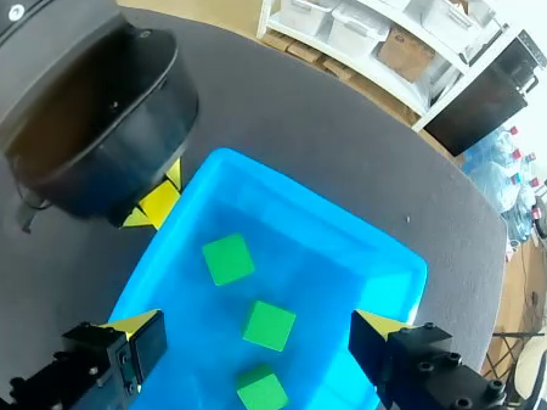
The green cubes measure 29 mm across.
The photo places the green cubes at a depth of 172 mm.
